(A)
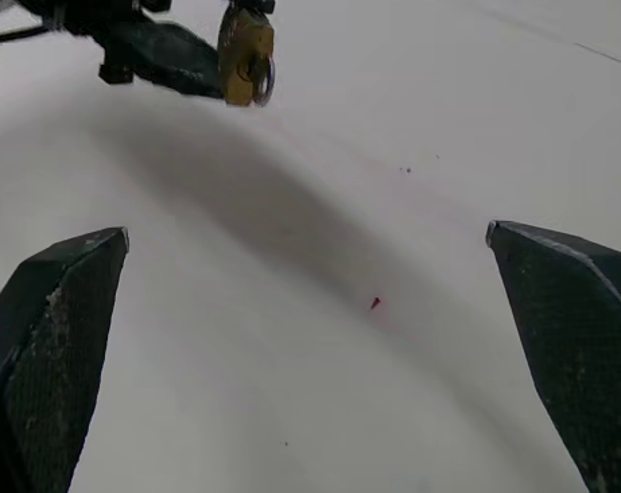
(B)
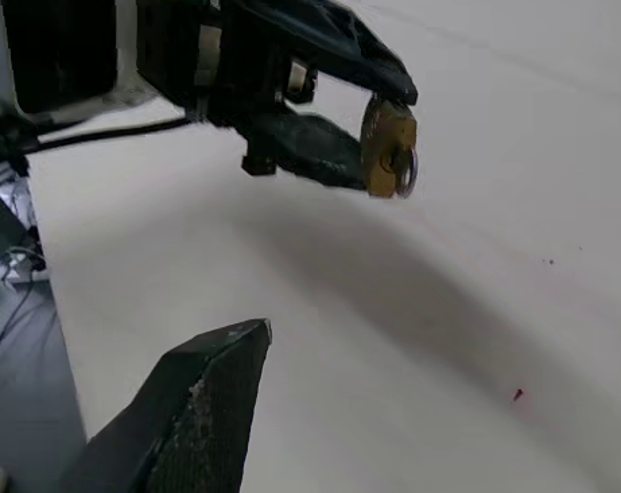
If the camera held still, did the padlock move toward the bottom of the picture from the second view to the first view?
no
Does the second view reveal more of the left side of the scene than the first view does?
yes
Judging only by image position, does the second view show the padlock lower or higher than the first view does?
lower
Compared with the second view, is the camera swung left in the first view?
no
